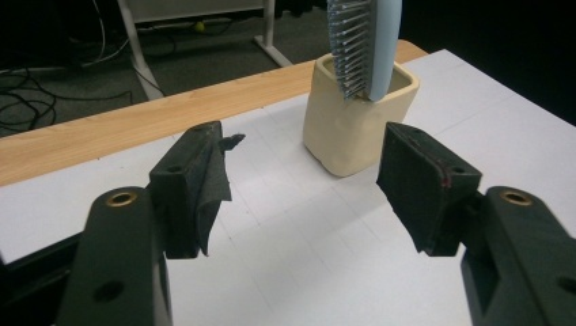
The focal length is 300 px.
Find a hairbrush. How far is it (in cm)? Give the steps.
Location: (366, 44)
Endpoints: (332, 50), (394, 50)
Apparent size = 394 - 332 = 62 px
True size ≈ 4.2 cm
Distance from the camera = focal length * true size / apparent size = 300 * 4.2 / 62 = 20.3 cm
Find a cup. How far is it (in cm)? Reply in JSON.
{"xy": [356, 128], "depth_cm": 26.7}
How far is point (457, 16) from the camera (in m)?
0.640
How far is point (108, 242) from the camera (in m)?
0.060
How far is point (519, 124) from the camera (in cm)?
43.5
